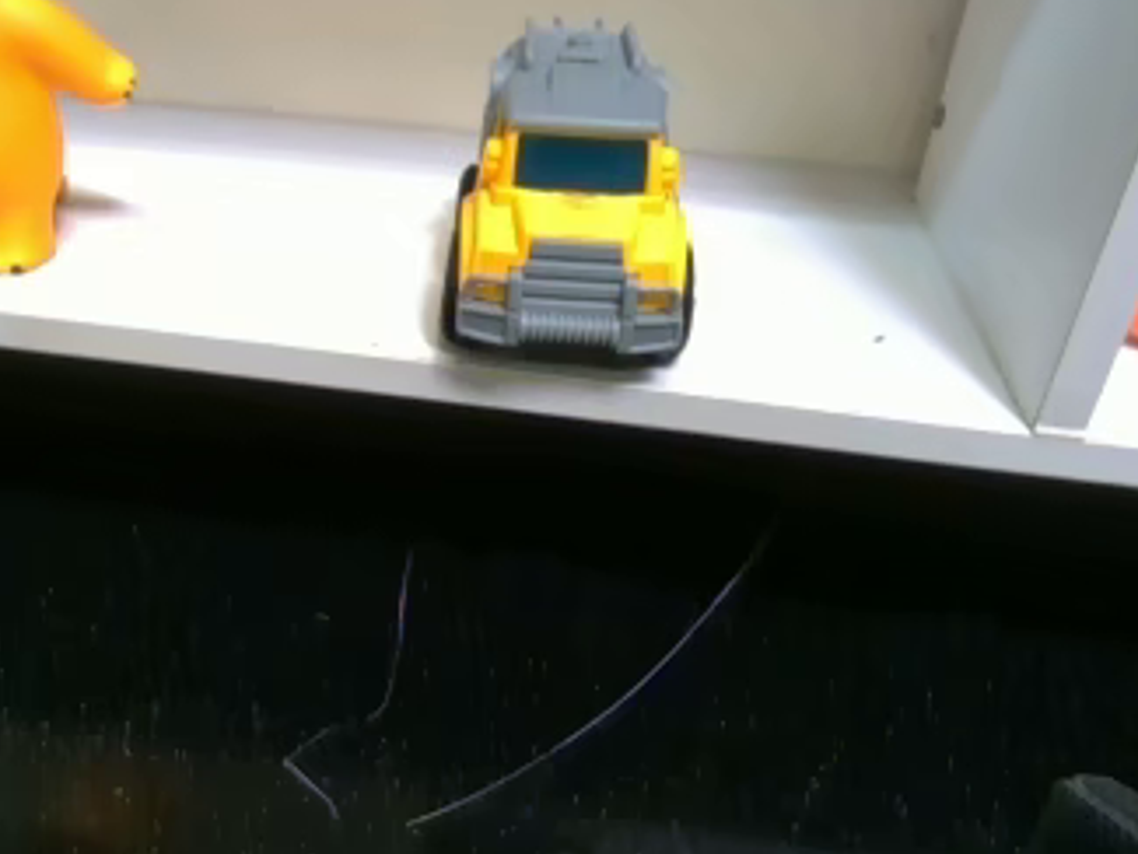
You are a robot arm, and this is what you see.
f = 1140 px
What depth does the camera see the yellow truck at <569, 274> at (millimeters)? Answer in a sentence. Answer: The distance from the camera to the yellow truck at <569, 274> is 268 millimeters.
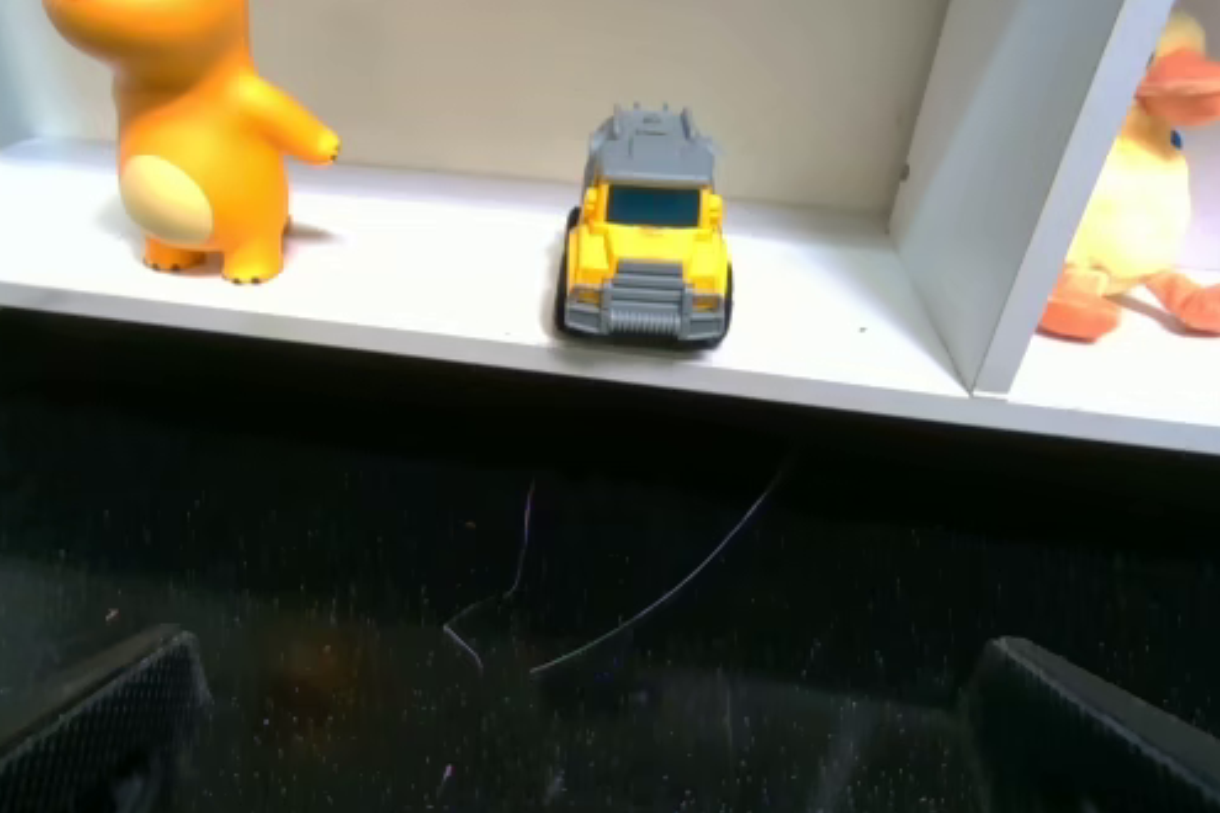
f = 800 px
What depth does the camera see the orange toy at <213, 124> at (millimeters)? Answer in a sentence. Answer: The distance from the camera to the orange toy at <213, 124> is 300 millimeters.
